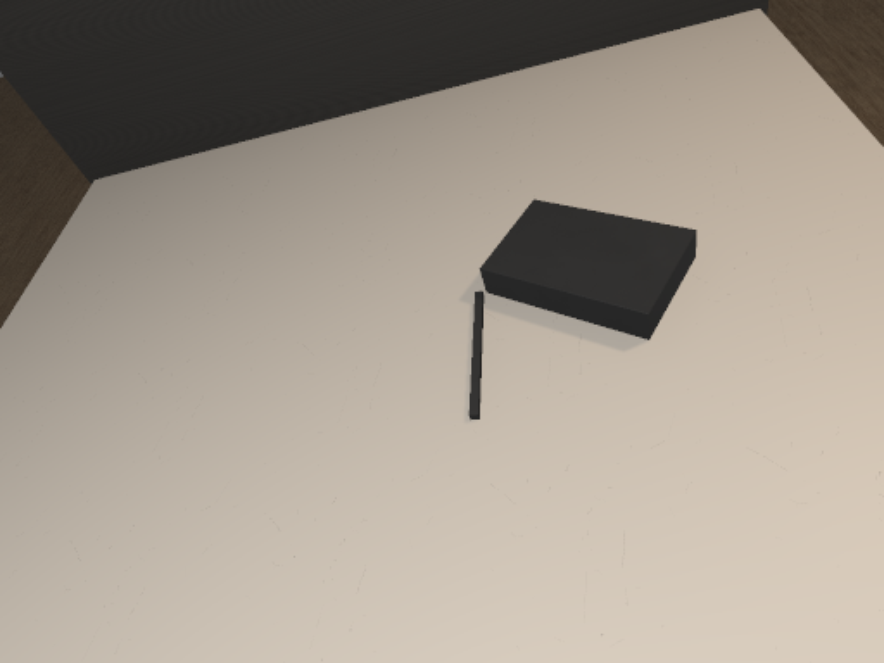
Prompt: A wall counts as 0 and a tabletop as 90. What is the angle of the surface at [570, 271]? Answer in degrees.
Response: 90

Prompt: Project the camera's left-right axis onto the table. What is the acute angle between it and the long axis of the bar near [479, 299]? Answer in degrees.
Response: 86

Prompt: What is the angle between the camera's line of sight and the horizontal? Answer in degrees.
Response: 46

